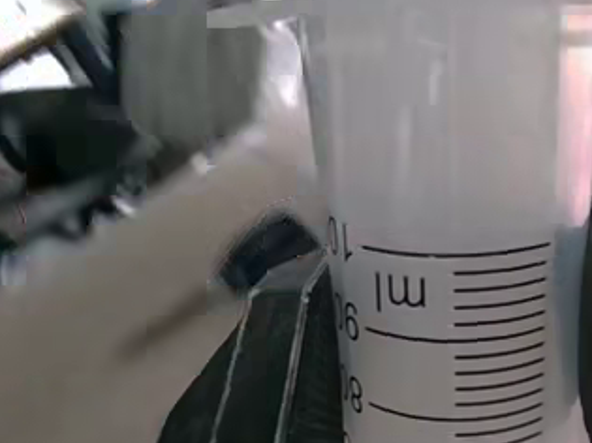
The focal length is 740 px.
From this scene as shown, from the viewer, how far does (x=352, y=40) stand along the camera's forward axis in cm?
7.7

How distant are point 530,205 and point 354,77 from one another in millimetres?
23

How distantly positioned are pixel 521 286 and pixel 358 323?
19mm

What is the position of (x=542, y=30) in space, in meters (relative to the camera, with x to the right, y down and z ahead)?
(0.024, -0.019, 0.071)

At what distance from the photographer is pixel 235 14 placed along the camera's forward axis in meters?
0.093

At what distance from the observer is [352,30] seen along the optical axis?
0.077 metres

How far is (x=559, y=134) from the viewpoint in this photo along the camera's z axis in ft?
0.246

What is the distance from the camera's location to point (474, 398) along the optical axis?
0.084m

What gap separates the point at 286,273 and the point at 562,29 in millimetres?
41

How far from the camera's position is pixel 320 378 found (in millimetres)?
79

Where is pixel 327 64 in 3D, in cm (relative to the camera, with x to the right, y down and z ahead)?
(0.4, -1.7, 8.0)

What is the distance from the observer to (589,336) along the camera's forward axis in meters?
0.083

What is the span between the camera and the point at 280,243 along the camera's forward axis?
0.561m

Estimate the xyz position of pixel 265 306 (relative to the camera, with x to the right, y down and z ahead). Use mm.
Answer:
(-3, 9, 82)

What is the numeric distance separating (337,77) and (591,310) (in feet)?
0.128

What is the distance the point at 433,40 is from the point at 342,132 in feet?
0.048

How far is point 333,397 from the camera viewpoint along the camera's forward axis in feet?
0.280
